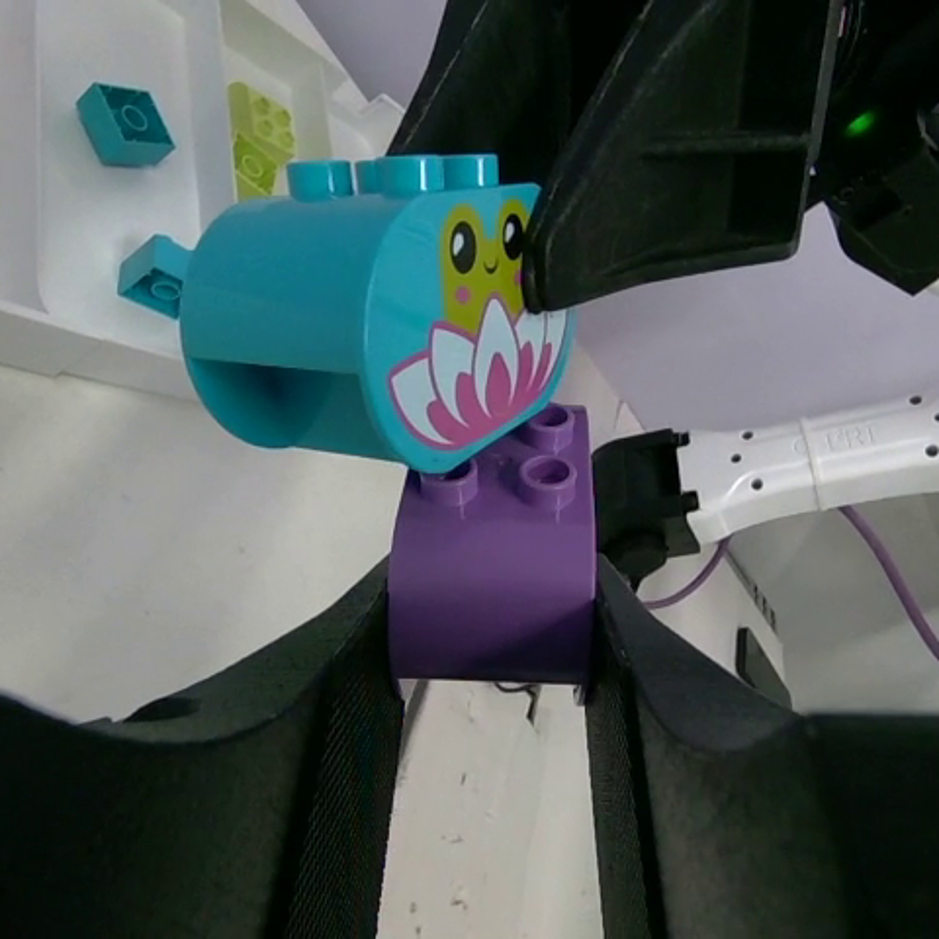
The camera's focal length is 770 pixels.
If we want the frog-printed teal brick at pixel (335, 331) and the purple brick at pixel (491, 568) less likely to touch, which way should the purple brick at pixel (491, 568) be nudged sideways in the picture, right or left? right
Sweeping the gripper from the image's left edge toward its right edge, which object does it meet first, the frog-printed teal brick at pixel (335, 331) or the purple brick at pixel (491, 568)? the frog-printed teal brick
